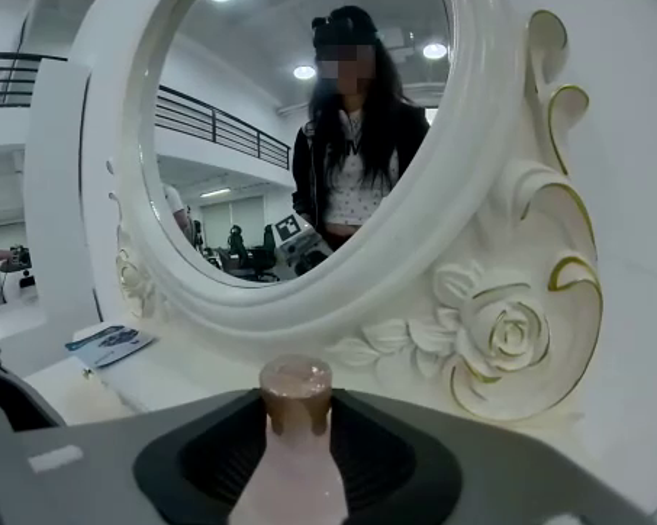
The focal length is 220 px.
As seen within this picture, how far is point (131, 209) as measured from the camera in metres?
0.262

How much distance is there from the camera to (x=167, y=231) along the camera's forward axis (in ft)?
0.909

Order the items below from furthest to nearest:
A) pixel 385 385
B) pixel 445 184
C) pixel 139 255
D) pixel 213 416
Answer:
pixel 139 255 → pixel 385 385 → pixel 445 184 → pixel 213 416

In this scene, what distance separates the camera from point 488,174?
113 mm

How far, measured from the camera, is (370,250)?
0.143m

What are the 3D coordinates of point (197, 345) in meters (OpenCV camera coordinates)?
(-0.173, 0.111, 0.249)

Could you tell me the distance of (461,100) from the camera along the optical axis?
4.40 inches

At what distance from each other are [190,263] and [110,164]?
10.48 inches

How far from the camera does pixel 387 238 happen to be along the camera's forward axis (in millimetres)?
138

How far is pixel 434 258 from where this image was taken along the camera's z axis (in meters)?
0.134

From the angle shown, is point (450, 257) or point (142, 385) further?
point (142, 385)

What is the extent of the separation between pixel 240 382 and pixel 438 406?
7.67 inches

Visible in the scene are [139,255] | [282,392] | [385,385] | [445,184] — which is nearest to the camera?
[282,392]

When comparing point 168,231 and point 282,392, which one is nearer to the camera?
point 282,392

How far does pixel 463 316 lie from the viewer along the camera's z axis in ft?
0.442

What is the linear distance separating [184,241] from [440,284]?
0.325 m

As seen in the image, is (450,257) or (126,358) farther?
(126,358)

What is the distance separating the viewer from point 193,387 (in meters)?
0.187

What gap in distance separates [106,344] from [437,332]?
0.441 m

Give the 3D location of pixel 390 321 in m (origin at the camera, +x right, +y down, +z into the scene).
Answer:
(0.047, 0.043, 0.159)

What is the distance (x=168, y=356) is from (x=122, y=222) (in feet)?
0.812

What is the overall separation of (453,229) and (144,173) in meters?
0.424

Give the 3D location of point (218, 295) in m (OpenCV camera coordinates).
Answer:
(-0.117, 0.034, 0.212)
